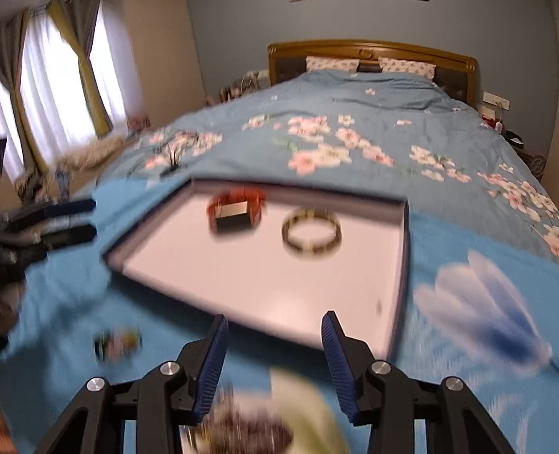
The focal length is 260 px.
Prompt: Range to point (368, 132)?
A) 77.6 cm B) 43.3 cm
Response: A)

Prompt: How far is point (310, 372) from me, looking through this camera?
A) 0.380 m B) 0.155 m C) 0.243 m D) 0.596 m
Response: B)

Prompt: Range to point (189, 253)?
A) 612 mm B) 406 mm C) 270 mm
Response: C)

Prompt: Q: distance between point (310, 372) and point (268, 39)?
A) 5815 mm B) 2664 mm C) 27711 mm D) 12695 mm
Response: B)

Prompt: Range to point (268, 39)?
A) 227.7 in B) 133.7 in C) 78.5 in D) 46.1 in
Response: C)

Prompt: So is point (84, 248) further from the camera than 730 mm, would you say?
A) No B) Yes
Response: A)

